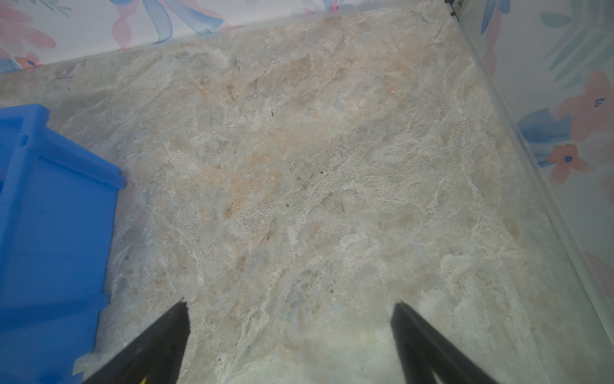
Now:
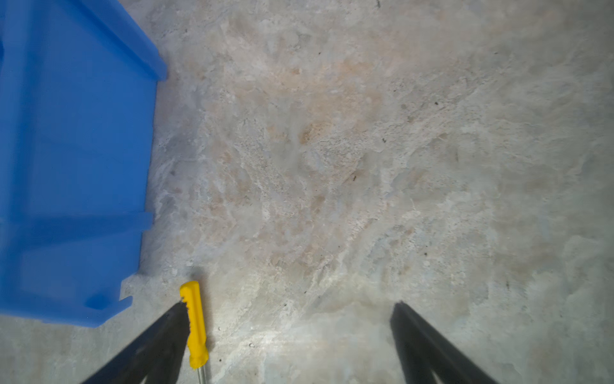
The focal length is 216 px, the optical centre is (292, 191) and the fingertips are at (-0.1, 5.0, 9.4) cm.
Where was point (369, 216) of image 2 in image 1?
[283, 267]
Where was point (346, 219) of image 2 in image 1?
[265, 272]
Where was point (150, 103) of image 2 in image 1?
[111, 207]
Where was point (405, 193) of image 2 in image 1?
[308, 243]
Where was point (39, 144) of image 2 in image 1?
[14, 256]
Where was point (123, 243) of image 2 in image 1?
[79, 323]
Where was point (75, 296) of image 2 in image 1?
[26, 379]
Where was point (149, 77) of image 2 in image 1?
[109, 189]
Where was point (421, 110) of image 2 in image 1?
[312, 179]
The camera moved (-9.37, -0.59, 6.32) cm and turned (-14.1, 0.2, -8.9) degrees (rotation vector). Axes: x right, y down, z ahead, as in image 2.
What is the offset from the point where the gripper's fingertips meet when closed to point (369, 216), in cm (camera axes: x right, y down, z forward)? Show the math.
Match in image 1: (283, 267)
Lens distortion: small
Without the rotation = (283, 267) rotated by (14.1, -0.2, 8.9) degrees = (276, 209)
Parallax in x = 276 - 369 = -93 px
Pixels from centre = 276 - 292 = -16 px
Depth = (focal length * move right - pixels from centre * move ahead) / parallax = (216 * (-9.37) - (-16) * 6.32) / (-93) = (-2023.92 - (-101.12)) / (-93) = -1922.8 / (-93) = 20.7 cm
Right of the camera = (x - centre x) * depth / focal length = (369 - 292) * 20.7 / 216 = 7.4 cm
Down from the camera = (y - centre y) * depth / focal length = (216 - 191) * 20.7 / 216 = 2.4 cm
From the fingertips = (right, down, depth) - fingertips = (7.4, 2.4, 20.7) - (-0.1, 5.0, 9.4) = (7.5, -2.6, 11.3) cm
Between the fingers? no
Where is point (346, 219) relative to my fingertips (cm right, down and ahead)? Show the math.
Match in image 1: (265, 272)
Lens distortion: small
Without the rotation = (265, 272) rotated by (14.1, -0.2, 8.9) degrees = (258, 211)
Parallax in x = 258 - 346 = -88 px
Pixels from centre = 258 - 292 = -34 px
Depth = (focal length * move right - pixels from centre * move ahead) / parallax = (216 * (-9.37) - (-34) * 6.32) / (-88) = (-2023.92 - (-214.88)) / (-88) = -1809.04 / (-88) = 20.6 cm
Right of the camera ~ 5.2 cm
Down from the camera ~ 2.5 cm
From the fingertips = (right, down, depth) - fingertips = (5.2, 2.5, 20.6) - (-0.1, 5.0, 9.4) = (5.3, -2.5, 11.2) cm
Between the fingers? no
